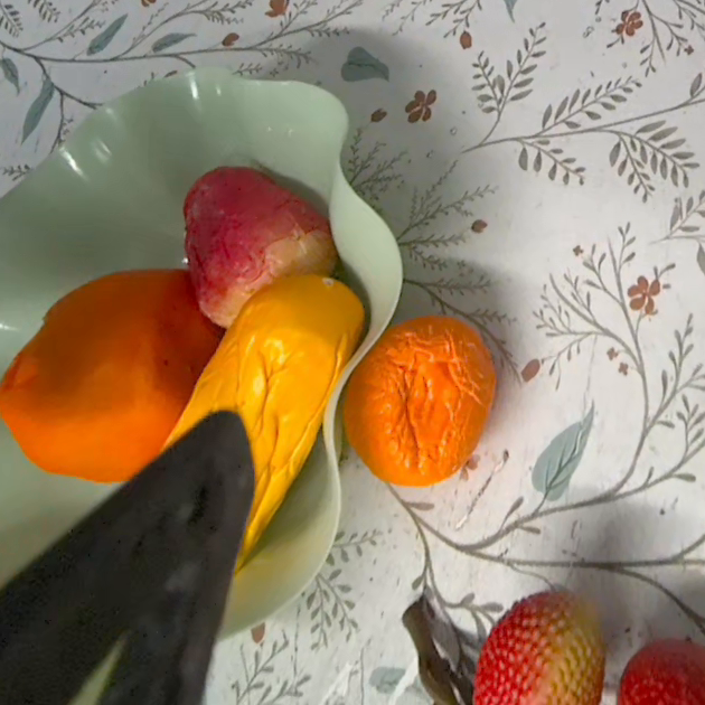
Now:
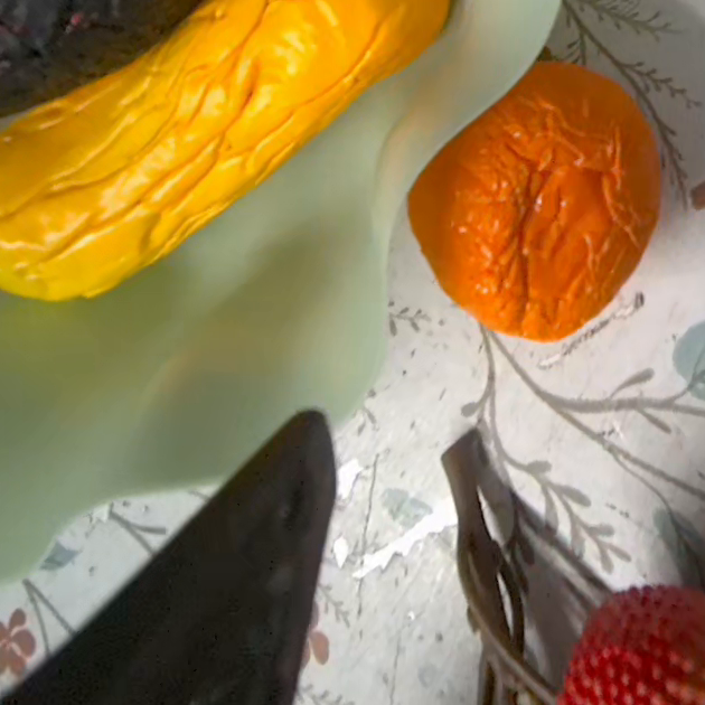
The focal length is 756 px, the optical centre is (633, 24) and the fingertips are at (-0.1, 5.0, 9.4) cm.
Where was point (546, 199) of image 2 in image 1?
[418, 388]
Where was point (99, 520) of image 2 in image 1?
out of view
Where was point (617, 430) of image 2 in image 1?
[509, 548]
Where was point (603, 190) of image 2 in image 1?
[450, 372]
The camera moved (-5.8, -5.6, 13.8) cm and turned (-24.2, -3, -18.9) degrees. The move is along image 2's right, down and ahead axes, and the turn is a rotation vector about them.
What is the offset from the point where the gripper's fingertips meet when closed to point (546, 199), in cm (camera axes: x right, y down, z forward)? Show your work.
Same point in image 1: (418, 388)
Lens distortion: small, but non-square pixels can throw off triangulation
Depth ≈ 14.2 cm
Right of the camera ≈ -1.6 cm
Down from the camera ≈ 3.1 cm
Offset = (right, down, depth) - fingertips = (-1.6, 3.1, 14.2) - (-0.1, 5.0, 9.4) = (-1.5, -1.9, 4.8) cm
Would the fingertips close on that exact spot? no
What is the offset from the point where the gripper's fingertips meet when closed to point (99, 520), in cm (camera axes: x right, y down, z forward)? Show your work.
Same point in image 1: out of view, so can't triangulate
Depth ≈ 19.8 cm
Right of the camera ≈ -14.0 cm
Down from the camera ≈ 12.2 cm
Offset = (right, down, depth) - fingertips = (-14.0, 12.2, 19.8) - (-0.1, 5.0, 9.4) = (-13.9, 7.2, 10.4) cm
Would the fingertips close on that exact spot? no
